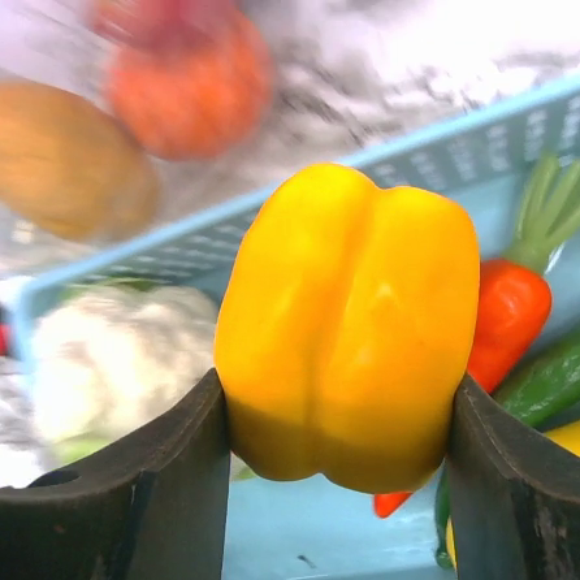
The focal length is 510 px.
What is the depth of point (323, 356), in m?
0.113
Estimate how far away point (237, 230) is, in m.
0.229
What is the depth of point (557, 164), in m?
0.226
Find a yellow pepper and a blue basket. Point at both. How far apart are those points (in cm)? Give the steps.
Yellow pepper: at (345, 324), depth ≈ 11.2 cm
Blue basket: at (310, 555), depth ≈ 29.6 cm
Gap in the image plane ≈ 14.1 cm
Depth gap = 29.6 - 11.2 = 18.4 cm
Total distance = sqrt(gap in the image plane^2 + depth gap^2) = sqrt(14.1^2 + 18.4^2) = 23.2 cm
